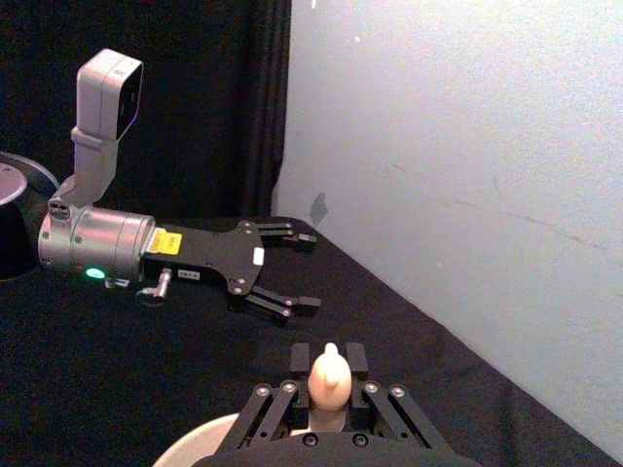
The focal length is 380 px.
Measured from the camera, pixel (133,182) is 89 cm away.
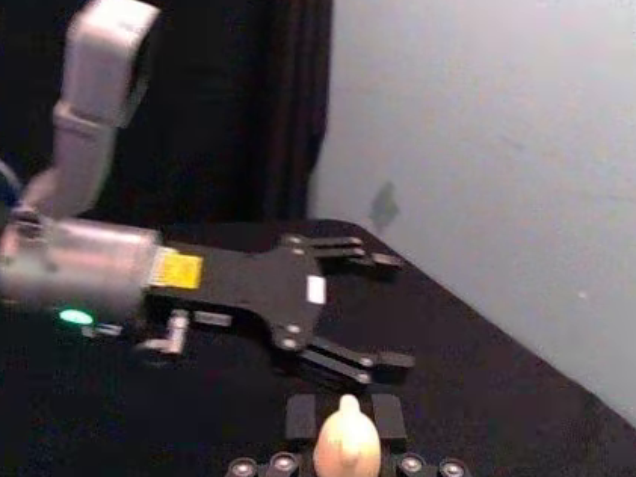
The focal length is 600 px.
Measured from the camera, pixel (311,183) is 102 cm away.
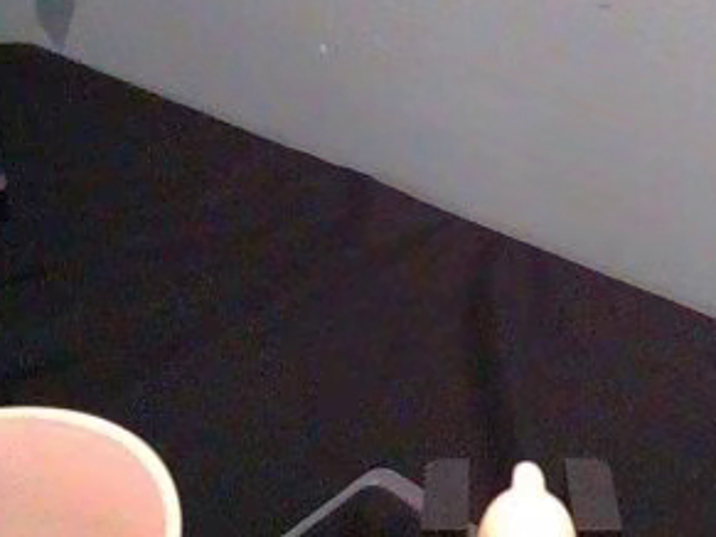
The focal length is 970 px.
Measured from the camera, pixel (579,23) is 46 cm away.
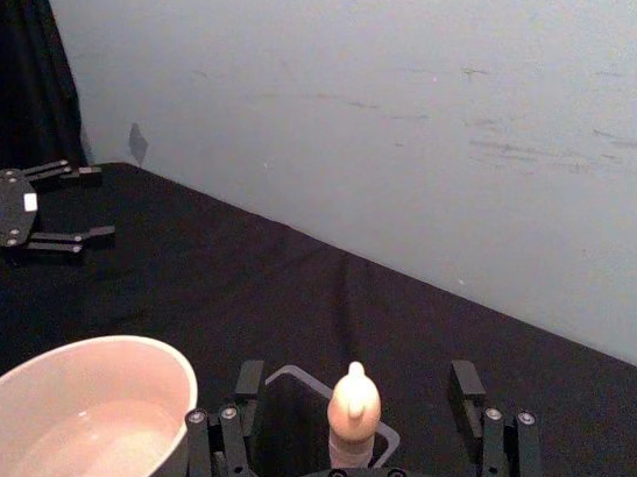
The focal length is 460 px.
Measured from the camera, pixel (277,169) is 59 cm away.
